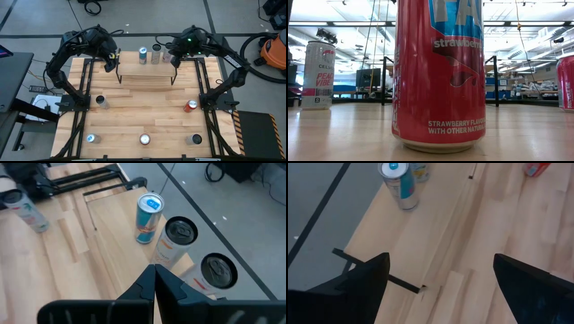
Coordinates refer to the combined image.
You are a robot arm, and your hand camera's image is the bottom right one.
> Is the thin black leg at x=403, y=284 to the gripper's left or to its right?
Left.
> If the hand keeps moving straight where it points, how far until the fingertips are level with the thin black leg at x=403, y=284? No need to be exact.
16 cm.
